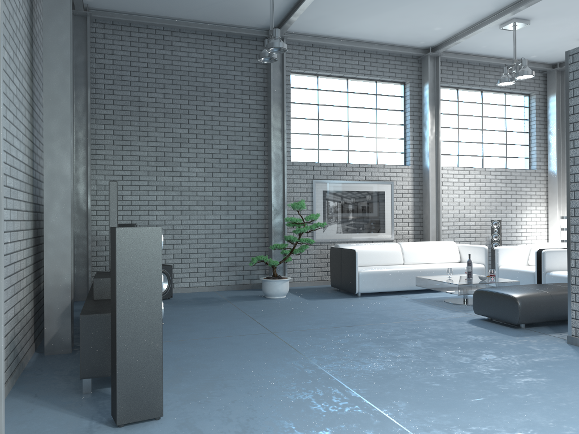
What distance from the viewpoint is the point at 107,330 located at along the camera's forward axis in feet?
10.3

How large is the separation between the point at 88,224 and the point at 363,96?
4.94 meters

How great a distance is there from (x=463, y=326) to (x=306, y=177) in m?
3.85

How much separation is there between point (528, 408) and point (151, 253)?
2.28 m

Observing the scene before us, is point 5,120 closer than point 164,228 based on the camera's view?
Yes

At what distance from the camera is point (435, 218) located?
8656 millimetres

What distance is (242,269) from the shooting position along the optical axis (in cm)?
776

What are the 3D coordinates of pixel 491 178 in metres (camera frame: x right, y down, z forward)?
(3.75, -0.72, 9.31)

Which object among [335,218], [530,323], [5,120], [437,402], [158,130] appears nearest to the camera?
[437,402]

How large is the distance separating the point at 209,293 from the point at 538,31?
651cm

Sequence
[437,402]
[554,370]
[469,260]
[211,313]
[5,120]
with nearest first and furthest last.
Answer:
[437,402]
[5,120]
[554,370]
[211,313]
[469,260]

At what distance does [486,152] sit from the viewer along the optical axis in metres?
9.52

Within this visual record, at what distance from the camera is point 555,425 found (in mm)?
2594

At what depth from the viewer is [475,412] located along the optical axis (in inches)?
109

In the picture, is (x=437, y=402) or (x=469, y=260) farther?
(x=469, y=260)

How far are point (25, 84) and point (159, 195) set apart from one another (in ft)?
11.7

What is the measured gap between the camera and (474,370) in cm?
355

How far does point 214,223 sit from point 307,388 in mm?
4706

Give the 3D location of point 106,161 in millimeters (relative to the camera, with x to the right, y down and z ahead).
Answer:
(-2601, -784, 7129)

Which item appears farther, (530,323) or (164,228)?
(164,228)

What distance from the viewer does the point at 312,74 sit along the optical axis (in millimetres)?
8325

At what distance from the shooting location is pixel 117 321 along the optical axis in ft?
8.53

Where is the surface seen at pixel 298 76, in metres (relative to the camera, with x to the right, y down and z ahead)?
(0.15, -2.33, 8.29)
